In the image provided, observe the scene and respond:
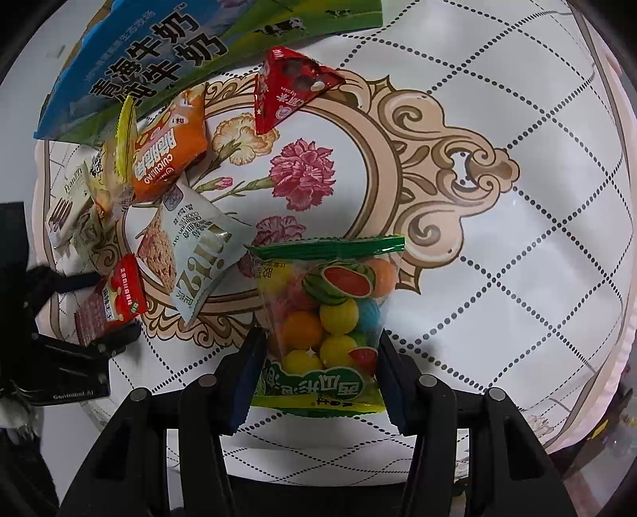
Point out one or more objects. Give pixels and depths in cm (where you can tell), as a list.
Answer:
- cookie bag [191,254]: 14.4 cm
- gum-ball bag [324,318]: 9.6 cm
- milk carton box [159,59]
- patterned tablecloth [517,298]: 11.3 cm

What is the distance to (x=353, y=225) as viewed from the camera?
0.142m

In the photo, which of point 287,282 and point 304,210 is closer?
point 287,282

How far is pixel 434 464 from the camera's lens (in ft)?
0.137

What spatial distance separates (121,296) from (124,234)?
6.2cm

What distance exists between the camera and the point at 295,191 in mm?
149

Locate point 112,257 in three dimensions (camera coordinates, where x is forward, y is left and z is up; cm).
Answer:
(19.1, 21.5, 1.2)

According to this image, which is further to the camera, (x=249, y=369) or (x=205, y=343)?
(x=205, y=343)

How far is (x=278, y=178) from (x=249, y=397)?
0.128 m

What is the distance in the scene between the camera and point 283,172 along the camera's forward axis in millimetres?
150

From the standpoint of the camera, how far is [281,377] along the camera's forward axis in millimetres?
98

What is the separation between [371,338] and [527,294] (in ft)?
0.358

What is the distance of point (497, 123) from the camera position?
0.335ft

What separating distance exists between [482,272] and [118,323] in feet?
0.950

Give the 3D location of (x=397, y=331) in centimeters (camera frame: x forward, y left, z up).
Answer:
(12.8, -4.3, -3.4)

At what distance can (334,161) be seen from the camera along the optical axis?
142 millimetres

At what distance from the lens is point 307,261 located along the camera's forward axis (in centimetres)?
10.1

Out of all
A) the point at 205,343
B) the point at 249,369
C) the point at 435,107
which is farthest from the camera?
the point at 205,343
